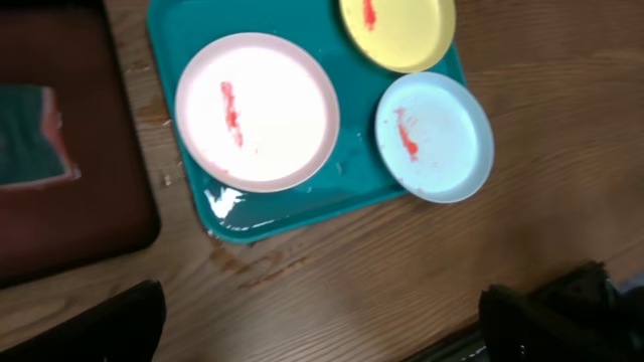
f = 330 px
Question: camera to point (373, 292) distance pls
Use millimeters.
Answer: 420 millimeters

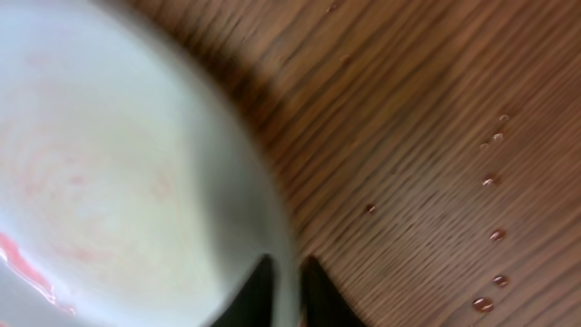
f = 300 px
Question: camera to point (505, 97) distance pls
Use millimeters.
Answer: 124 millimeters

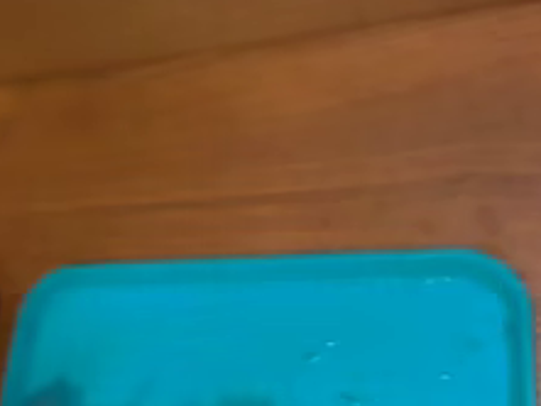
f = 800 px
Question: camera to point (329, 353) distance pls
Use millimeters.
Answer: 602 millimeters

